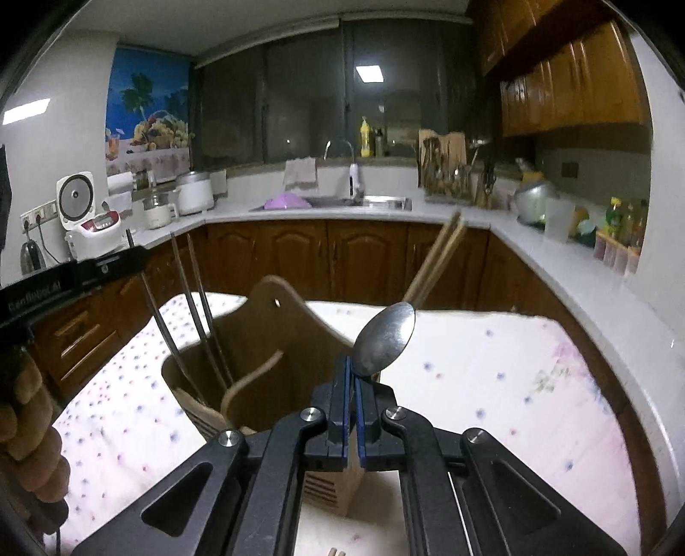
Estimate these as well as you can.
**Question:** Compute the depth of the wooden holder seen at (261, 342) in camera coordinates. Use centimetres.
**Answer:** Roughly 18.4 centimeters from the viewpoint.

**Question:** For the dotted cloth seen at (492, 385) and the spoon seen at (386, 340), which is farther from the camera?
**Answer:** The dotted cloth is further away.

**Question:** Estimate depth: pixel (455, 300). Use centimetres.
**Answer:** Its depth is about 116.8 centimeters.

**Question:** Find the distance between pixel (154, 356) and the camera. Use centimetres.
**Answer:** The depth is 34.6 centimeters.

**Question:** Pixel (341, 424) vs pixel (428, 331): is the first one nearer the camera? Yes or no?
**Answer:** Yes

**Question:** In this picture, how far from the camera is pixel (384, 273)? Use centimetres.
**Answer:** Roughly 119.0 centimeters from the viewpoint.

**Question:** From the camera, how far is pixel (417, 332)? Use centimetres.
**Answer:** That's 39.7 centimeters.

